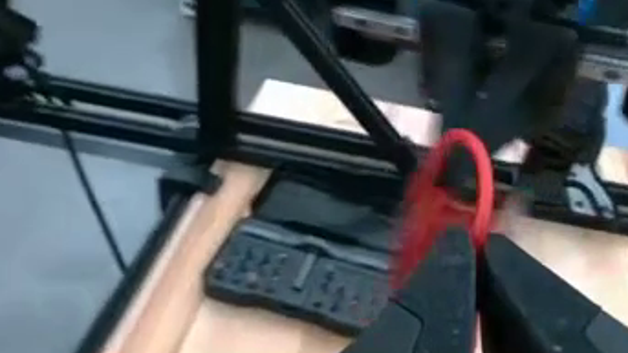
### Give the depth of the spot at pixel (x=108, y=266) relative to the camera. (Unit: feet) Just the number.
5.1

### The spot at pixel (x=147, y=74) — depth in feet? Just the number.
7.2

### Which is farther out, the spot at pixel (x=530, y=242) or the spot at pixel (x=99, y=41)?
spot at pixel (x=99, y=41)

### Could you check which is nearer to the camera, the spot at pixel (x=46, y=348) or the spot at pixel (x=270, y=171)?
spot at pixel (x=270, y=171)

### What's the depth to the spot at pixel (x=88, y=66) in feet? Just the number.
7.3

